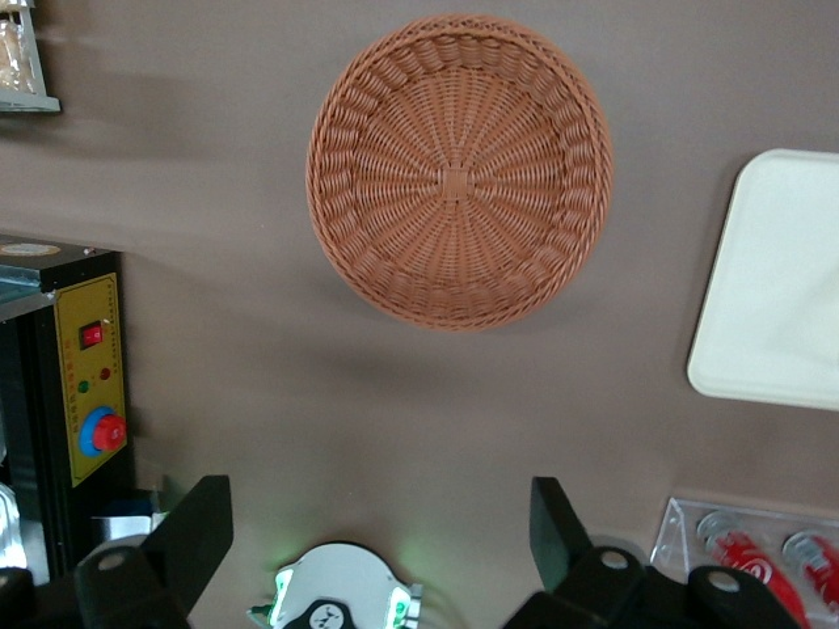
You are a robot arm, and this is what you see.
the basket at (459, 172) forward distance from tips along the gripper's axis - 389 millimeters.
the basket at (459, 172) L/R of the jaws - Right.
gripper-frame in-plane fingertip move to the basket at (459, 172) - Right 52 millimeters and up 144 millimeters.
